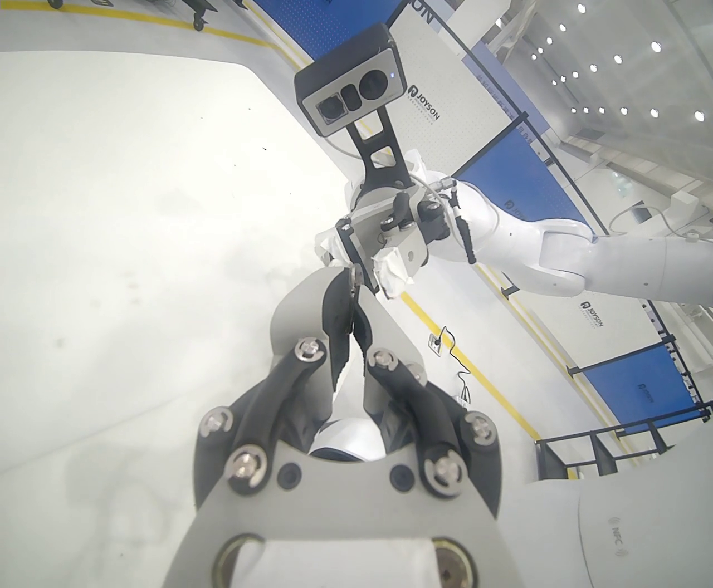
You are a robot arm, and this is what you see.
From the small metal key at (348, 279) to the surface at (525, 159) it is 314 cm.
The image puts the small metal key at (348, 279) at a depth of 12 cm.
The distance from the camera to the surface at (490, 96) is 228 cm.
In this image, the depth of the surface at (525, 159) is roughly 245 cm.
